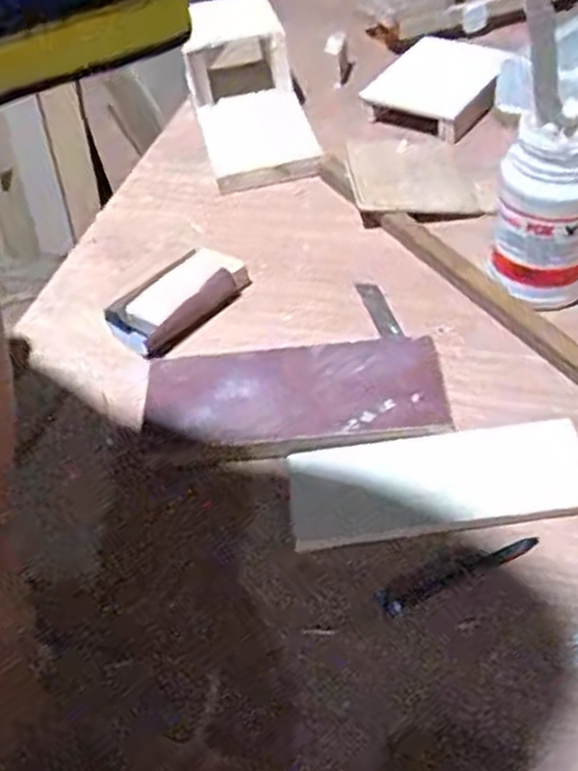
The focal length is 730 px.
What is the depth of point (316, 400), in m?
0.511
